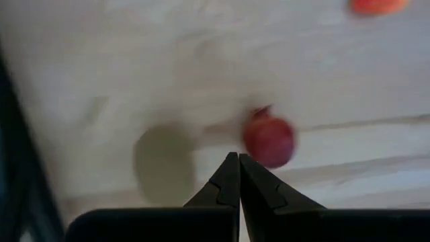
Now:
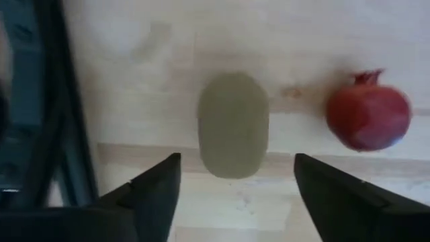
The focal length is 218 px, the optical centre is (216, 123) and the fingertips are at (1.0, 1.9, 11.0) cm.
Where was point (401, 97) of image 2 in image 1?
[285, 125]
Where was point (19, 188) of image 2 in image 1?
out of view
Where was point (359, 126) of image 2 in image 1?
[259, 151]
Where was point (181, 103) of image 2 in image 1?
[124, 153]
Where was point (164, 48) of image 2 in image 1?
[106, 112]
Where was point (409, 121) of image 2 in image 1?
[295, 141]
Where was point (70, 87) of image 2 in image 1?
[32, 156]
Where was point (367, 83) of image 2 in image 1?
[262, 116]
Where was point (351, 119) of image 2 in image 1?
[252, 147]
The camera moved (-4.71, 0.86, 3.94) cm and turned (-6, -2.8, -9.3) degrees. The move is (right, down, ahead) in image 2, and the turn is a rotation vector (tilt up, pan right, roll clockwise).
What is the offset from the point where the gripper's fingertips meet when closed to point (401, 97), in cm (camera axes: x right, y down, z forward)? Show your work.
Same point in image 1: (285, 125)
Lens distortion: small
Corrected for the turn = (285, 125) rotated by (6, 2.8, 9.3) degrees = (298, 114)
Parallax in x = 298 - 401 = -103 px
Pixels from centre = 298 - 216 = 82 px
Depth = (focal length * move right - pixels from centre * move ahead) / parallax = (218 * (-4.71) - 82 * 3.94) / (-103) = (-1026.78 - 323.08) / (-103) = -1349.86 / (-103) = 13.1 cm
Right of the camera = (x - centre x) * depth / focal length = (401 - 216) * 13.1 / 218 = 11.1 cm
Down from the camera = (y - centre y) * depth / focal length = (97 - 123) * 13.1 / 218 = -1.6 cm
Offset = (right, down, depth) - fingertips = (11.1, -1.6, 13.1) - (1.0, 1.9, 11.0) = (10.1, -3.5, 2.1) cm
Between the fingers? no
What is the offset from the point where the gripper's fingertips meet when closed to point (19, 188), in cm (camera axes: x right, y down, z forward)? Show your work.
Same point in image 1: out of view, so can't triangulate
Depth by eye ≈ 11.2 cm
Right of the camera ≈ -10.3 cm
Down from the camera ≈ 3.4 cm
Offset = (right, down, depth) - fingertips = (-10.3, 3.4, 11.2) - (1.0, 1.9, 11.0) = (-11.3, 1.5, 0.2) cm
Between the fingers? no
